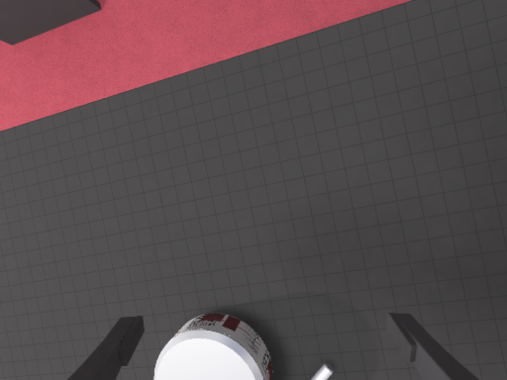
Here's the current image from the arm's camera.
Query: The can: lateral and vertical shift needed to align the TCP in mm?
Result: Left by 31 millimetres, down by 76 millimetres.
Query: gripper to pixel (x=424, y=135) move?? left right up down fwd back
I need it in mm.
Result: Right by 112 millimetres, up by 69 millimetres, forward by 99 millimetres.
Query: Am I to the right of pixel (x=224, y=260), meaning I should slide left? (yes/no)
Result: Yes.
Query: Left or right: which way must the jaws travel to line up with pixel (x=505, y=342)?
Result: Right.
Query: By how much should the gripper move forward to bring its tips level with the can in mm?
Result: 65 millimetres.
